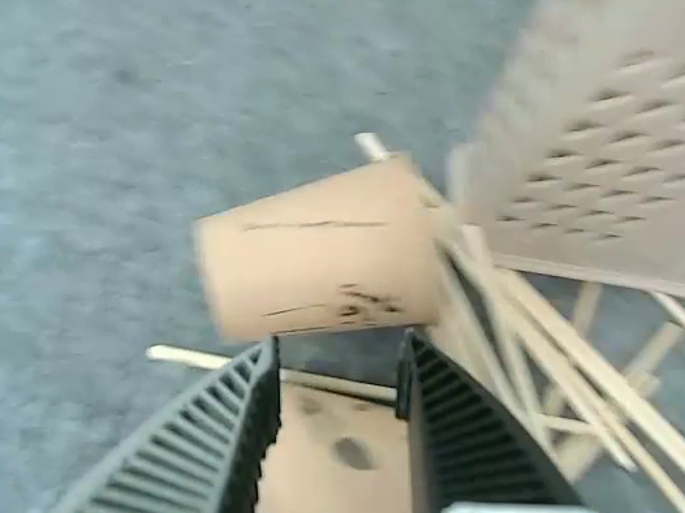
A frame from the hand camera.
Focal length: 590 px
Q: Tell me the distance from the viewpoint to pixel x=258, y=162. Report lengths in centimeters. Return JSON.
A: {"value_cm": 27.7}
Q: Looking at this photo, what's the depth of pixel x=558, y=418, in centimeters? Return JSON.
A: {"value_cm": 26.0}
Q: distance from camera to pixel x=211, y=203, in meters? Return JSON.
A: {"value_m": 0.267}
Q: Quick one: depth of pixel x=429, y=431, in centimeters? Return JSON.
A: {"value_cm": 9.8}
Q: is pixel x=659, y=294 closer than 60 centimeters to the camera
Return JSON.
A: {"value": true}
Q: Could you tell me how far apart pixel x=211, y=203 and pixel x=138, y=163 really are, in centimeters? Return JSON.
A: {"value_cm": 3.7}
